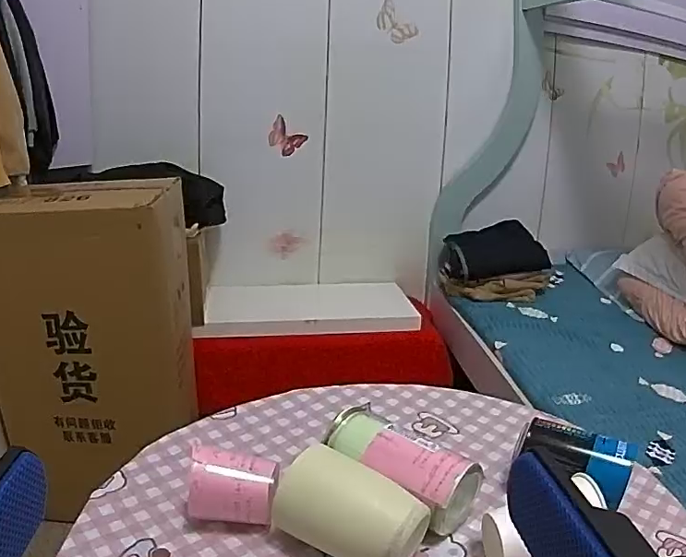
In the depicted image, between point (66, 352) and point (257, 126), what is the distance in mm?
938

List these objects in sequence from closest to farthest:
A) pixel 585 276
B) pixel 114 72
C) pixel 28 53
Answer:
pixel 28 53, pixel 114 72, pixel 585 276

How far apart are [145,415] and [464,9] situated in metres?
1.547

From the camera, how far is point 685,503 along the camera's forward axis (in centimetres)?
82.1

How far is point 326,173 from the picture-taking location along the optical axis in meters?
1.807

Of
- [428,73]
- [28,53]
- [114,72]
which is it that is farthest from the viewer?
[428,73]

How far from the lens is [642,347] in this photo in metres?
1.436

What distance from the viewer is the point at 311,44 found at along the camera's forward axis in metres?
1.660

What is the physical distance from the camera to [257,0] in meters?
1.583

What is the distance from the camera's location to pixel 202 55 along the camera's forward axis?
161.3 cm

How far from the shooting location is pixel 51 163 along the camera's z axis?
155.7 cm

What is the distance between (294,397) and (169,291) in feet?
1.954

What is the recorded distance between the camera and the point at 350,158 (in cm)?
180.3

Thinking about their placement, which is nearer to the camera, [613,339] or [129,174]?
[613,339]

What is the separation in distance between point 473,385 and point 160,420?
2.777 feet

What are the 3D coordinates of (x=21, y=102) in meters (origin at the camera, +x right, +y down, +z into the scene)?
(-0.851, -0.484, 1.300)

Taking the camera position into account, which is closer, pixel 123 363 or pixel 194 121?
pixel 123 363

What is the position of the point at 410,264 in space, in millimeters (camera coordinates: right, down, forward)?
(234, -50, 1959)

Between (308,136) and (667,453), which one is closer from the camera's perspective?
(667,453)

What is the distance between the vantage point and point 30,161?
1.405m

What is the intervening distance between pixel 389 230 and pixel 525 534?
1818 mm

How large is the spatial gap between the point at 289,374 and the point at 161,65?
39.86 inches

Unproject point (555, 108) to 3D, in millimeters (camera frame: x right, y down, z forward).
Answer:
(755, -592, 1836)
